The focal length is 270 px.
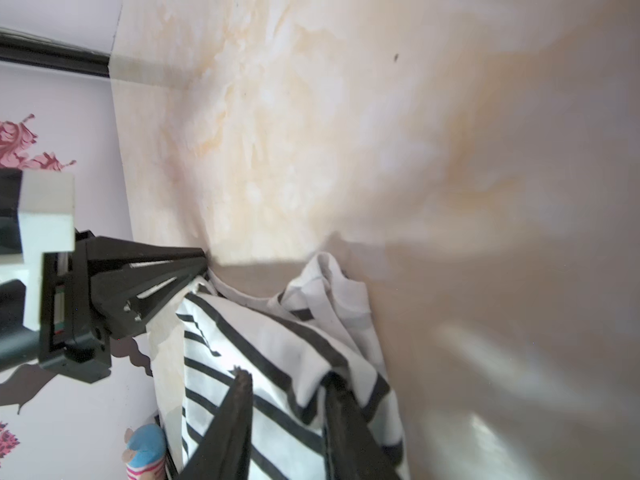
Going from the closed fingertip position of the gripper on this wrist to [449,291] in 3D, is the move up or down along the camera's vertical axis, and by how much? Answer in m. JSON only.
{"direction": "up", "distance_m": 0.032}

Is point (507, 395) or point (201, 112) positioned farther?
point (201, 112)

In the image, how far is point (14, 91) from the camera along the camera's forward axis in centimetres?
40.6

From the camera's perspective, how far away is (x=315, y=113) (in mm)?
115

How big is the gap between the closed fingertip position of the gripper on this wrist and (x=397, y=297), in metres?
0.050

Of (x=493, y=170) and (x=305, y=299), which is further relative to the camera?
(x=305, y=299)

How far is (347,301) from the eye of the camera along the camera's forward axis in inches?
4.30

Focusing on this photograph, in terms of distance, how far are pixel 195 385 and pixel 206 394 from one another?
0.015m

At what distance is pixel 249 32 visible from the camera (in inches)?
5.44

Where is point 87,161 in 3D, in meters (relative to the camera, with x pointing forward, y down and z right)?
(0.481, -0.147, -0.471)

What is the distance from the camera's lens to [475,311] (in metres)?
0.085

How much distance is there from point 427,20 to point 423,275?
0.072 metres

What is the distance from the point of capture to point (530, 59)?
0.222 ft

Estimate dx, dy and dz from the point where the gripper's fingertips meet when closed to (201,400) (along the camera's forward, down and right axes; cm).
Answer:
(8.2, 5.5, -6.8)

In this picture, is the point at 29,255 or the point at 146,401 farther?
the point at 146,401

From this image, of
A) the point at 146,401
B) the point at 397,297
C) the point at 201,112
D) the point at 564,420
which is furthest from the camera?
the point at 146,401

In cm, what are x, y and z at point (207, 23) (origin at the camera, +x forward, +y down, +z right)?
(16.8, -13.8, -7.7)

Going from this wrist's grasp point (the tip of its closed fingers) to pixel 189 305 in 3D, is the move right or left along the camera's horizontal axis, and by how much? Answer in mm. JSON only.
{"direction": "left", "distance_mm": 73}

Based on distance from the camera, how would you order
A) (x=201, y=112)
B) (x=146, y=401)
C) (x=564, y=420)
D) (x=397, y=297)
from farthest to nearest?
(x=146, y=401) → (x=201, y=112) → (x=397, y=297) → (x=564, y=420)

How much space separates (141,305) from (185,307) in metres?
0.066

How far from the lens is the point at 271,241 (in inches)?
6.07

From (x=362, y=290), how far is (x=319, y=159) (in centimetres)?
5.5

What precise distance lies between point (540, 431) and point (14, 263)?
0.221 meters

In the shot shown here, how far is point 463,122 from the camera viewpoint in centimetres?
7.9

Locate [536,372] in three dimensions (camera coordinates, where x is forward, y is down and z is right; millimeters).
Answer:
(78, 32, 55)

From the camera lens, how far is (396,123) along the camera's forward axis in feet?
0.301

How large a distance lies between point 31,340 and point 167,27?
25.7cm
